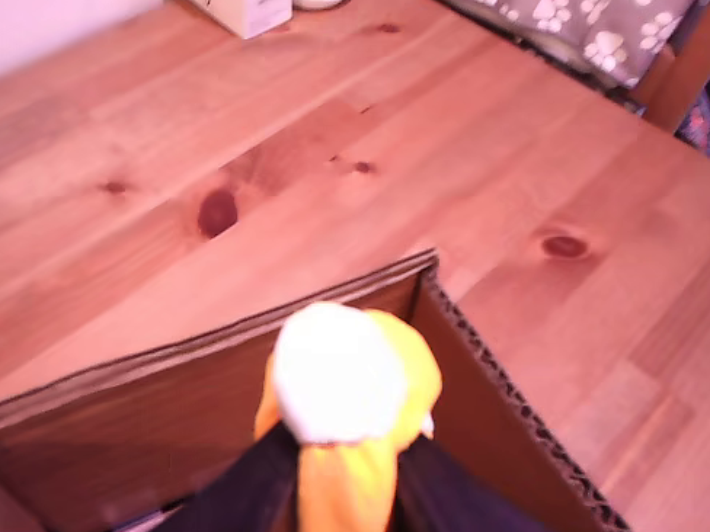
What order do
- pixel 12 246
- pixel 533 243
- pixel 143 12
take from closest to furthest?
pixel 12 246 → pixel 533 243 → pixel 143 12

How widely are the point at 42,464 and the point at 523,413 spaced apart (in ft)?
0.463

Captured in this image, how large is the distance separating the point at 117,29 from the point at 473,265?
357 mm

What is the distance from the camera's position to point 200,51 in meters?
0.534

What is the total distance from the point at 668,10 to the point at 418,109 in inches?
7.91

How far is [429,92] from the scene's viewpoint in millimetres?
529

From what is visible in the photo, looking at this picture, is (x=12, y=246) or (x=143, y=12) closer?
(x=12, y=246)

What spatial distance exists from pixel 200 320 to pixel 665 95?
42.3 cm

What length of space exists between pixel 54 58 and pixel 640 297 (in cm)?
46.5

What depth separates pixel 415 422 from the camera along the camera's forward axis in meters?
0.113

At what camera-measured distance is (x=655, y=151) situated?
20.09 inches

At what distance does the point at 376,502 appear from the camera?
100 millimetres

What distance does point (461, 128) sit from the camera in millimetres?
506

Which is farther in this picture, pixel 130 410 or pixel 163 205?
pixel 163 205

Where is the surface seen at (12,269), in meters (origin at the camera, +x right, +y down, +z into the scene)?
(-0.210, 0.002, 0.392)

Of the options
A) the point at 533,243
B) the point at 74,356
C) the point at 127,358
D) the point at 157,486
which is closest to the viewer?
the point at 127,358

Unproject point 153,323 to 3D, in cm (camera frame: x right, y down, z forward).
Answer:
(-11.9, 3.4, 38.0)

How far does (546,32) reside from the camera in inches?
22.89

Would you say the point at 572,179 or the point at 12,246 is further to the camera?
the point at 572,179

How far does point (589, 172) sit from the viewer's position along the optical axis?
491mm

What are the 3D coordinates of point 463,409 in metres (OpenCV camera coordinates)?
(0.034, 0.045, 0.207)

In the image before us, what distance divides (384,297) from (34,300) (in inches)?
10.34

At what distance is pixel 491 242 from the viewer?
44.2cm
